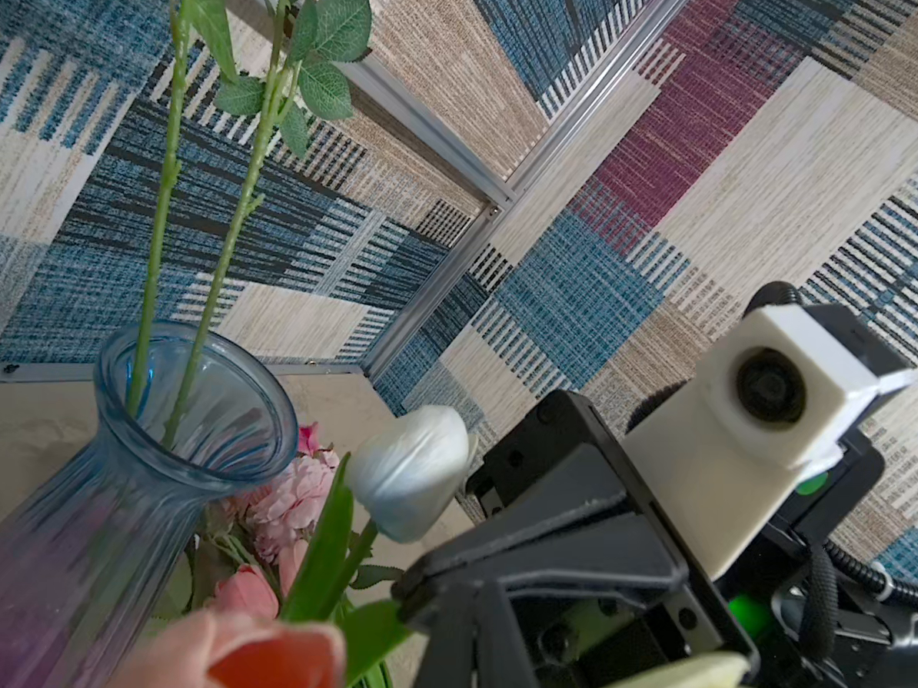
The stem at <282, 78> is positioned to the gripper's left.
The distance between the lens and the stem at <282, 78> is 289 mm.
Seen from the hand camera, aiming at the stem at <282, 78> calls for a shift up.
